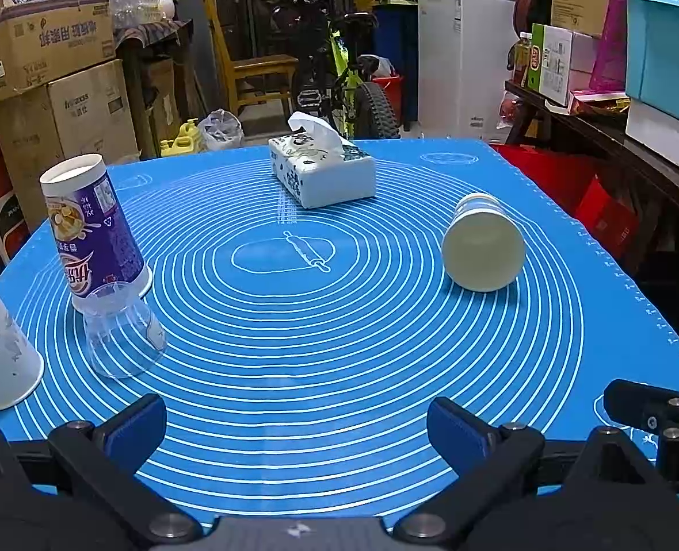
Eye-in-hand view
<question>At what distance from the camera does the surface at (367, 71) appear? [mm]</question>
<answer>approx. 2058 mm</answer>
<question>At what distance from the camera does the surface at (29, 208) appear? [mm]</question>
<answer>approx. 1000 mm</answer>
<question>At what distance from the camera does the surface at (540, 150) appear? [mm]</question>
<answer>approx. 1200 mm</answer>
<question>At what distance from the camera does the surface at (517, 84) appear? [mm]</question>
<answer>approx. 1209 mm</answer>
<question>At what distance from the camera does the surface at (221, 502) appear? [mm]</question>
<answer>approx. 197 mm</answer>
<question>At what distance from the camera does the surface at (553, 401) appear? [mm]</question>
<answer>approx. 248 mm</answer>
